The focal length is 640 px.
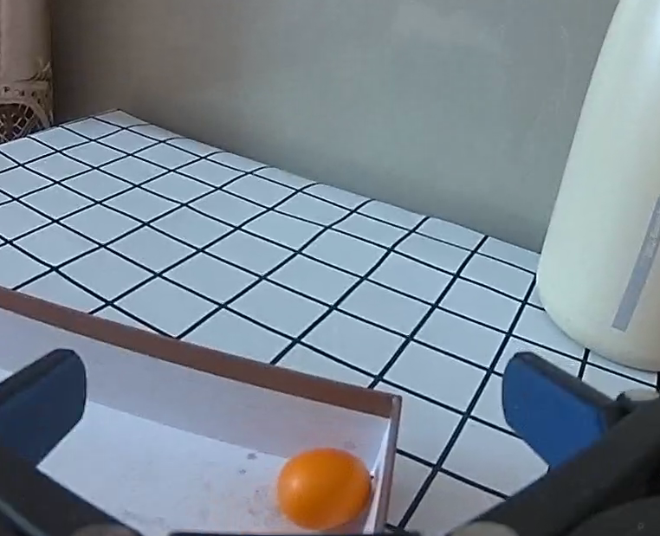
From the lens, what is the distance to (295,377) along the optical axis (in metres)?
0.24

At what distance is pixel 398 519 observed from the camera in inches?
9.67

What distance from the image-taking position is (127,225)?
16.39 inches

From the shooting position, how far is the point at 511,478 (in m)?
0.27

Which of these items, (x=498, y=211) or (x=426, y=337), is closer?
(x=426, y=337)

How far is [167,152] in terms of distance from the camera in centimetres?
53.2

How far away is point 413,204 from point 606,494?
1.504 feet

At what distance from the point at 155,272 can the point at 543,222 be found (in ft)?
0.94

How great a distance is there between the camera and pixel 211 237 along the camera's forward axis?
0.42 metres

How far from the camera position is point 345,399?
24.0cm

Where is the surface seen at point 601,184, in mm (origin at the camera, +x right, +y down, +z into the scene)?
(148, -43, 327)

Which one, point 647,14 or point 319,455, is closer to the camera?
point 319,455

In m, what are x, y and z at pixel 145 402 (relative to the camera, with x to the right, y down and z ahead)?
(-0.075, 0.056, 0.255)

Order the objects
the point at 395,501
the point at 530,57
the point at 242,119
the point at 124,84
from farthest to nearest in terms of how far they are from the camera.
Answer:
the point at 124,84 → the point at 242,119 → the point at 530,57 → the point at 395,501

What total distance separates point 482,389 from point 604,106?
0.16m

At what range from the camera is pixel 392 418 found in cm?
23.1

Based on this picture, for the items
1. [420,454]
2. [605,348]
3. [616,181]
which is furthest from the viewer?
[605,348]

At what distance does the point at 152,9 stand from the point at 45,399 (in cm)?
55.2

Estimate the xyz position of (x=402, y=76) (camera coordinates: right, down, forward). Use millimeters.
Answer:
(57, -148, 485)

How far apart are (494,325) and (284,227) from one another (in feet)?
0.53

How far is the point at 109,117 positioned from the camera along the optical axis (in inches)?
23.35

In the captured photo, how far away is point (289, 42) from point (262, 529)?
0.41 metres

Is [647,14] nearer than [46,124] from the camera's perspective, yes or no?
Yes
